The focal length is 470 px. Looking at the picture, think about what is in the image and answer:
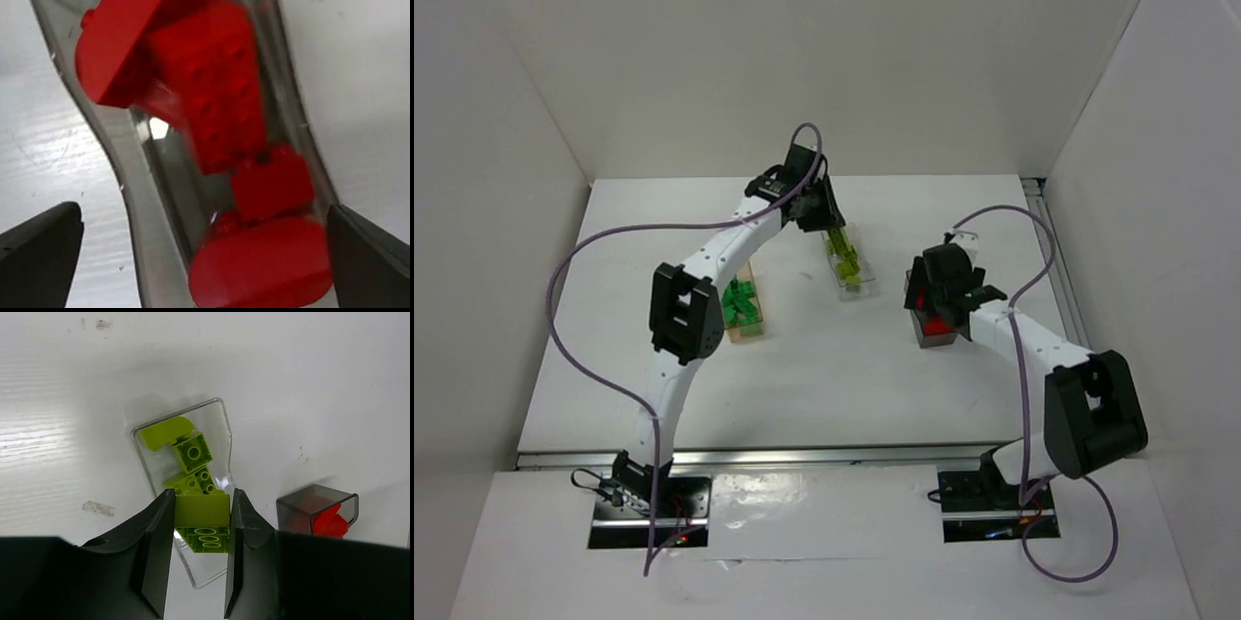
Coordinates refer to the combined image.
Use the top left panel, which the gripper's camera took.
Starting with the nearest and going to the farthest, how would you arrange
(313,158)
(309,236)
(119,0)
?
(119,0)
(309,236)
(313,158)

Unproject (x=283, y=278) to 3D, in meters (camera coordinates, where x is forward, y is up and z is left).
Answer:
(0.187, -0.050, -0.032)

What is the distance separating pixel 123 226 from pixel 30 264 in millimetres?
115

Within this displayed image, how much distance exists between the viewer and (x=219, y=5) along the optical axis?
0.559 ft

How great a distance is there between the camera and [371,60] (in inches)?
8.36

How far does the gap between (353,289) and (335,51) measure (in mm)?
126

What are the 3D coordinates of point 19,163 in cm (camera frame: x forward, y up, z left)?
(23.2, -0.4, 9.1)

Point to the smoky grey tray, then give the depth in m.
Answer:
[168, 202], 0.225 m

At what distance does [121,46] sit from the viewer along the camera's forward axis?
0.533ft

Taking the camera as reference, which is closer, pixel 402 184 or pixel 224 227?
pixel 224 227

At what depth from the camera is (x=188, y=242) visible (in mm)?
226

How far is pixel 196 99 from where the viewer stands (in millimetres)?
170

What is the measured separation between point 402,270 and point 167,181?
14.6cm

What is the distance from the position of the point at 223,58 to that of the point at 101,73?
0.043 m

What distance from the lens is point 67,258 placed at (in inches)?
5.55

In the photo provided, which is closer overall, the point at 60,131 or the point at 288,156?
the point at 288,156

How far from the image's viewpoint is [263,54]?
0.214 meters

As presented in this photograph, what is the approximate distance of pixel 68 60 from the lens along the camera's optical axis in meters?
0.164
